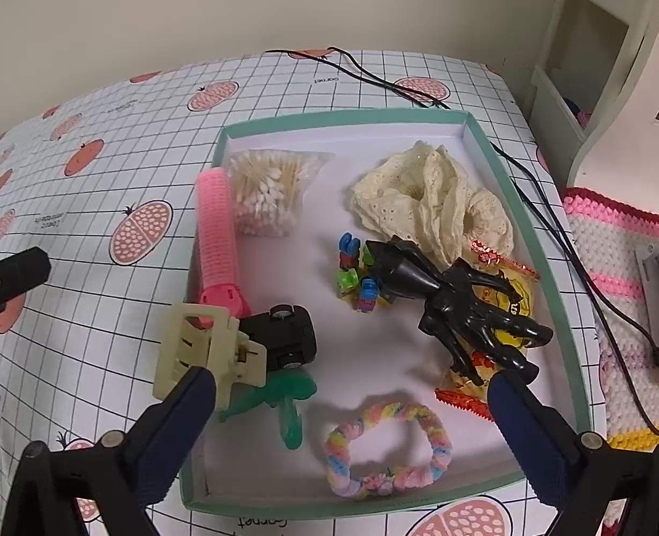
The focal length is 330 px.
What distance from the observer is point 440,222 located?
19.4cm

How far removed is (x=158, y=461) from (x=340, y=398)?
128 millimetres

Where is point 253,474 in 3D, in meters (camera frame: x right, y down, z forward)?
(-0.045, 0.118, 0.159)

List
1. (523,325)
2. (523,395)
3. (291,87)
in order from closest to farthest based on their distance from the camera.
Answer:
1. (523,395)
2. (523,325)
3. (291,87)

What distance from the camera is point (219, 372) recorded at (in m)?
0.139

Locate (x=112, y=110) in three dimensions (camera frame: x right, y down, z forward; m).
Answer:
(-0.345, -0.247, 0.390)

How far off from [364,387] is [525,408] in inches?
4.60

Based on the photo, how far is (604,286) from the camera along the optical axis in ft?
0.685

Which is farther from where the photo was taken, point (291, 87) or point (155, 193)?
point (291, 87)

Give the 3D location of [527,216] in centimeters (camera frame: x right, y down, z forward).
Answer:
(14.0, -3.7, 20.0)

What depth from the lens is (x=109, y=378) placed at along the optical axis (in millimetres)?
193

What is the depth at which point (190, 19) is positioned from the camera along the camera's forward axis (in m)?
0.394

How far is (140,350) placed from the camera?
0.203 meters

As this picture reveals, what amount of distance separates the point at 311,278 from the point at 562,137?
1.259ft

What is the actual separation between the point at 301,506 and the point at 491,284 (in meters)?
0.156

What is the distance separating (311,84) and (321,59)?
0.071 m

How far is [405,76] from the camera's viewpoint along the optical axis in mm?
357

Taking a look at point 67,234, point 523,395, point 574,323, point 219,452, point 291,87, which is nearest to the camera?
point 523,395

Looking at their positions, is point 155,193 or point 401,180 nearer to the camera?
point 401,180

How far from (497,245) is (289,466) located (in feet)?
0.652

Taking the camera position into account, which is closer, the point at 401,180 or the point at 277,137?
the point at 401,180

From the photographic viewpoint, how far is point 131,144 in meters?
0.330

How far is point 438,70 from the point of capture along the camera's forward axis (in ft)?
1.200
